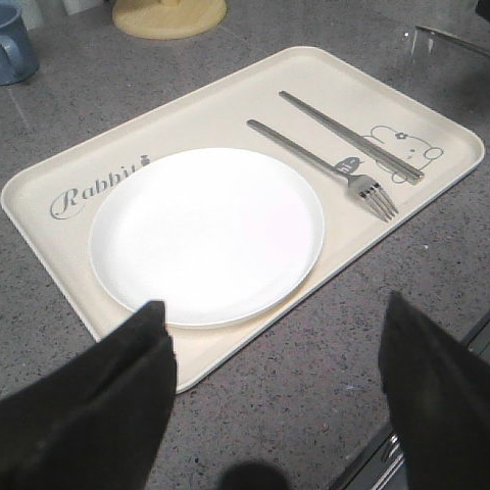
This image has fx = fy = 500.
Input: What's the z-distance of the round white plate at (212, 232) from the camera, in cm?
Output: It's roughly 41.1 cm from the lens.
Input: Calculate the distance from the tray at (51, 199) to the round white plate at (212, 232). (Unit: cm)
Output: About 15.2 cm.
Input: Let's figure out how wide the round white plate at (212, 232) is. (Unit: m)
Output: Something like 0.181 m.
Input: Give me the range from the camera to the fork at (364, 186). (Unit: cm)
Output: Roughly 42.6 cm.
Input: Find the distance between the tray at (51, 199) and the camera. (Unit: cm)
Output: The depth is 44.3 cm.
